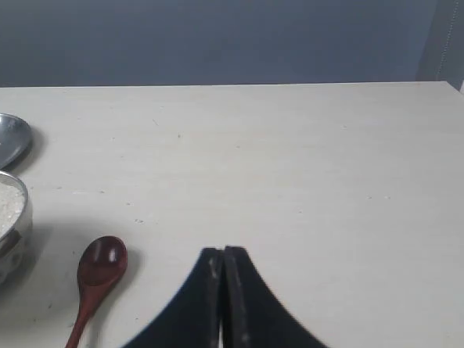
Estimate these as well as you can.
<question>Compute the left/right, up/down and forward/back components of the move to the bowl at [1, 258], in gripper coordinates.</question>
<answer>Left by 16.3 centimeters, down by 8.7 centimeters, forward by 14.5 centimeters</answer>
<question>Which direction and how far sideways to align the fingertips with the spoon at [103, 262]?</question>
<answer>Left by 10.1 centimeters</answer>
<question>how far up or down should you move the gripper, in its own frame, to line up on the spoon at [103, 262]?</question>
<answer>Down by 11.3 centimeters</answer>
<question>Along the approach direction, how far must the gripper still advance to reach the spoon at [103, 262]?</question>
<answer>17.9 centimeters</answer>
